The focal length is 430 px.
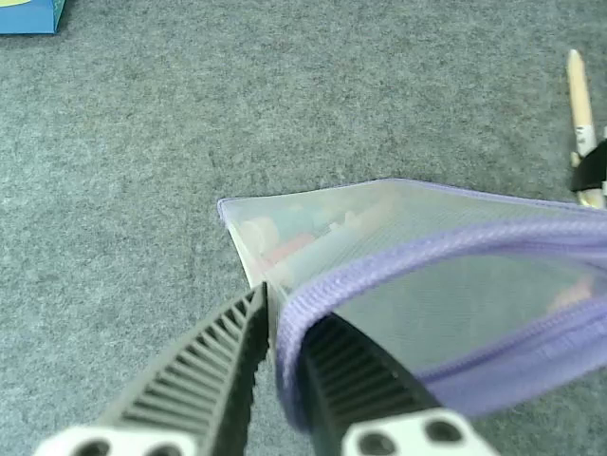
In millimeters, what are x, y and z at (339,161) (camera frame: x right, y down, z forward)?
(28, -49, 318)

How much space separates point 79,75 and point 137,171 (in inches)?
4.18

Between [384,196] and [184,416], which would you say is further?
[384,196]

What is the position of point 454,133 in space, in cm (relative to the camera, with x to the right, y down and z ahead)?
(11.4, -7.1, 32.0)

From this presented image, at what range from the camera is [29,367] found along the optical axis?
11.29 inches

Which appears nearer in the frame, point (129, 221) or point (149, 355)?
point (149, 355)

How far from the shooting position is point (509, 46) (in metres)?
0.34

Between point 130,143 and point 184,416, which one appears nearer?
point 184,416

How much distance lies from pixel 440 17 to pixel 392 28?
1.59 inches

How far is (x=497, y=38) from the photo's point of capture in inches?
13.48

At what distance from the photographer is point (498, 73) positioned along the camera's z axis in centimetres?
33.3

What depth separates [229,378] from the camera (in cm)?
9.3

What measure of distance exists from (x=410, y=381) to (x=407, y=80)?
0.953 ft

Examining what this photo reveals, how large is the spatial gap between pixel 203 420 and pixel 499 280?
0.22 m

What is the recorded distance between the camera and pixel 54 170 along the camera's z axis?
0.33 m

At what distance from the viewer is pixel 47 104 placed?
34.8 centimetres

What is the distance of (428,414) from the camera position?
0.08 metres
